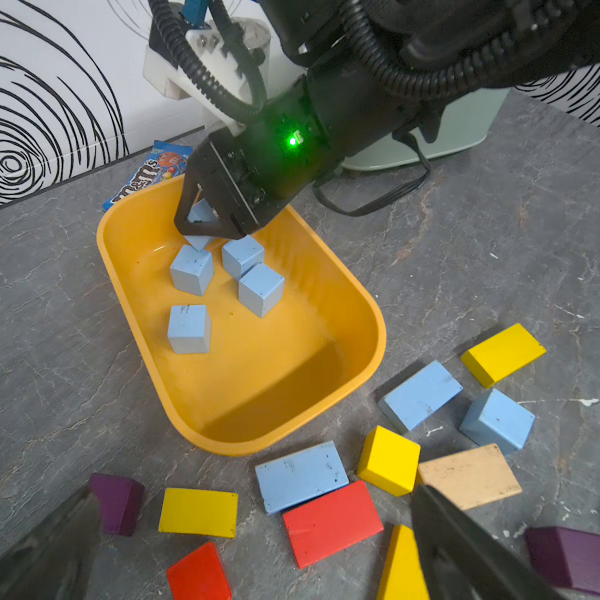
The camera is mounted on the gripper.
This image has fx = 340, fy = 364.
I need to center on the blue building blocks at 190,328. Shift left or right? left
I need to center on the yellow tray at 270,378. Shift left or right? right
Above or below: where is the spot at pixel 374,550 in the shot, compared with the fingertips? below
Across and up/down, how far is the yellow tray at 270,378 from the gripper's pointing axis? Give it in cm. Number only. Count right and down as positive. 1.4, 9.4
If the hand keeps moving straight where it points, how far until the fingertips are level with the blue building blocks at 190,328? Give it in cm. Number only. 17.4
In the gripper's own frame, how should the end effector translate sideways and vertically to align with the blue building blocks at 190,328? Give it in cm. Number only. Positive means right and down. -5.2, 5.4
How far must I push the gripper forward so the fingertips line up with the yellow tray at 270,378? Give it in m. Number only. 0.163
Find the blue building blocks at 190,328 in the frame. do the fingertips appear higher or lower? lower
